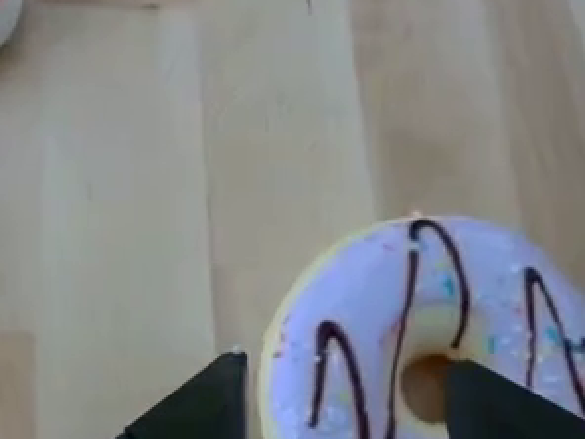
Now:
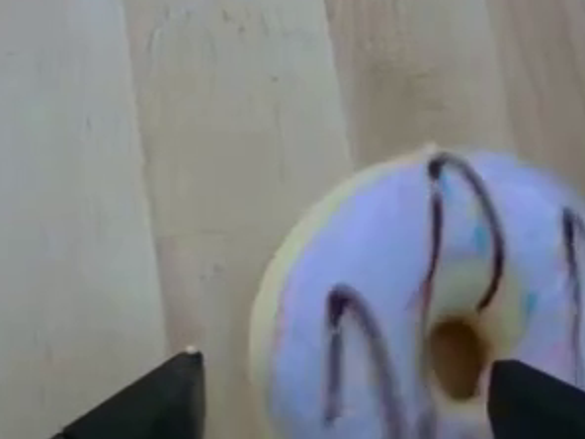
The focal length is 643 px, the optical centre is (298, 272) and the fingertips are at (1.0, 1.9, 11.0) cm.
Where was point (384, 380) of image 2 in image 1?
[357, 398]
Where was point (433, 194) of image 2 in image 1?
[411, 250]
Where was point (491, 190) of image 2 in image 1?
[461, 249]
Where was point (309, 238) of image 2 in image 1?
[310, 280]
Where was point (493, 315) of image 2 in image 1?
[464, 353]
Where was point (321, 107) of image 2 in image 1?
[344, 173]
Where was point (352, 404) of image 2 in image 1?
[331, 416]
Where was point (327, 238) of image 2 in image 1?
[322, 281]
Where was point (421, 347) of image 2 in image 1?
[393, 374]
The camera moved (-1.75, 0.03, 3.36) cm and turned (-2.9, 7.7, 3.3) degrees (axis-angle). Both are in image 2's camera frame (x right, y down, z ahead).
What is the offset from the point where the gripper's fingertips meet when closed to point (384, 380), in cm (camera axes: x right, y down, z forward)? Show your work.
In image 1: (357, 398)
Lens distortion: small
Corrected for the turn = (357, 398) rotated by (2.9, -7.7, -3.3) degrees = (276, 363)
Disparity in x = 276 - 384 = -108 px
Pixels from centre = 276 - 298 = -22 px
Depth = (focal length · move right - pixels from centre · move ahead) / disparity = (643 · (-1.75) - (-22) · 3.36) / (-108) = (-1125.25 - (-73.92)) / (-108) = -1051.33 / (-108) = 9.7 cm
Right of the camera = (x - centre x) · depth / focal length = (384 - 298) · 9.7 / 643 = 1.3 cm
Down from the camera = (y - centre y) · depth / focal length = (380 - 272) · 9.7 / 643 = 1.6 cm
Offset = (right, down, depth) - fingertips = (1.3, 1.6, 9.7) - (1.0, 1.9, 11.0) = (0.3, -0.3, -1.3) cm
Would the fingertips close on that exact spot? yes
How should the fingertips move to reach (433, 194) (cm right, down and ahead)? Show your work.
In image 1: (411, 250)
Lens distortion: small
Corrected for the turn = (411, 250) rotated by (2.9, -7.7, -3.3) degrees = (321, 214)
Disparity in x = 321 - 433 = -112 px
Pixels from centre = 321 - 298 = 23 px
Depth = (focal length · move right - pixels from centre · move ahead) / disparity = (643 · (-1.75) - 23 · 3.36) / (-112) = (-1125.25 - 77.28) / (-112) = -1202.53 / (-112) = 10.7 cm
Right of the camera = (x - centre x) · depth / focal length = (433 - 298) · 10.7 / 643 = 2.2 cm
Down from the camera = (y - centre y) · depth / focal length = (194 - 272) · 10.7 / 643 = -1.3 cm
Offset = (right, down, depth) - fingertips = (2.2, -1.3, 10.7) - (1.0, 1.9, 11.0) = (1.2, -3.2, -0.3) cm
Would the fingertips close on that exact spot? no
